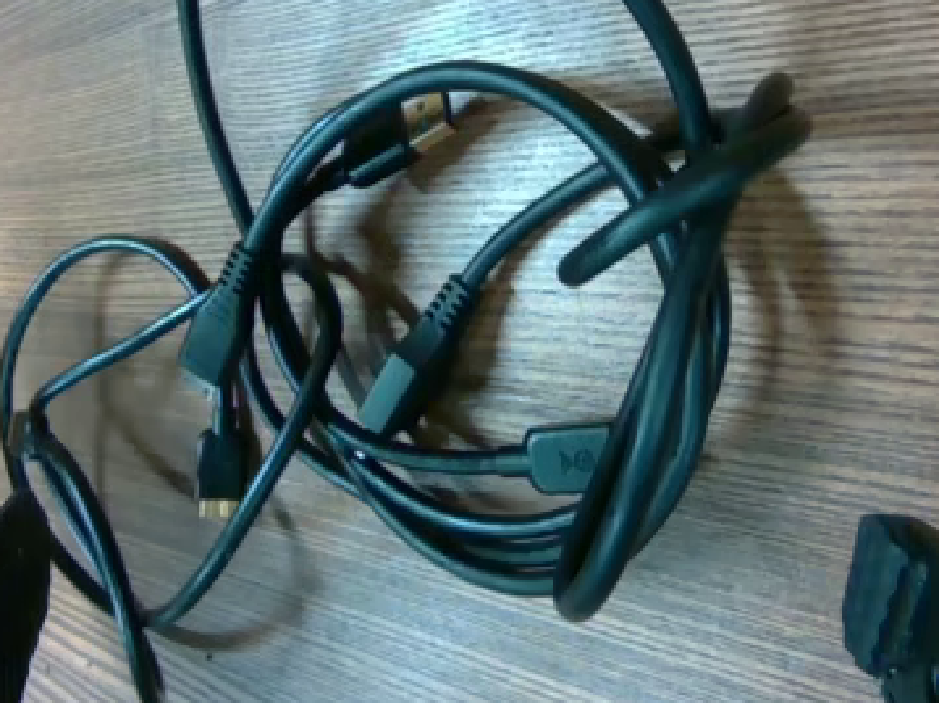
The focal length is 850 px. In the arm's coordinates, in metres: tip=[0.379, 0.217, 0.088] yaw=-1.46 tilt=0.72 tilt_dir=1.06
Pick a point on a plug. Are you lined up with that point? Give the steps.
Plug: at (407, 386)
Where the gripper would land, going straight down: (641, 454)
Offset right in the image ≈ -0.079 m
Offset up in the image ≈ -0.005 m (measured in the arm's xy plane; from this camera angle, the point appears above the landing spot)
Image right, in the arm's axes = (cos(yaw), sin(yaw)) = (cos(-1.46), sin(-1.46)) = (0.111, -0.994)
Image up, in the arm's axes = (-sin(yaw), cos(yaw)) = (0.994, 0.111)
Move = offset right * image right + offset up * image up = -0.079 * (0.111, -0.994) + (-0.005) * (0.994, 0.111) = (-0.014, 0.078) m
New position = tip + move = (0.379, 0.217) + (-0.014, 0.078) = (0.365, 0.295) m
Length of the move = sqrt((-0.014)^2 + 0.078^2) = 0.079 m
Lined up (within 0.02 m)? 0.079 >= 0.02, so no
